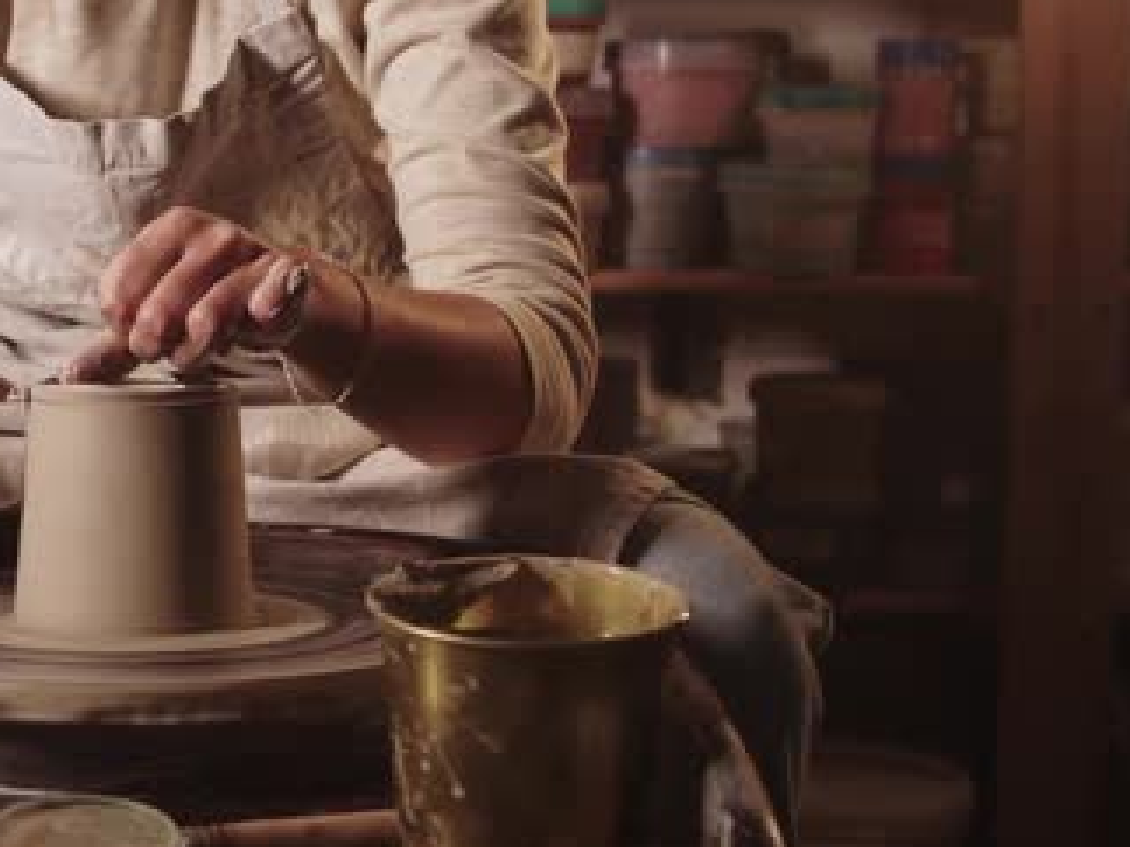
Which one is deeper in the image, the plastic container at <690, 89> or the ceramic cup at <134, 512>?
plastic container
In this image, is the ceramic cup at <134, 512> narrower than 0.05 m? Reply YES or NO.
NO
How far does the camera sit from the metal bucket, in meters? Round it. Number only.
1.4
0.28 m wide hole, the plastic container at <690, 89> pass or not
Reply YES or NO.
YES
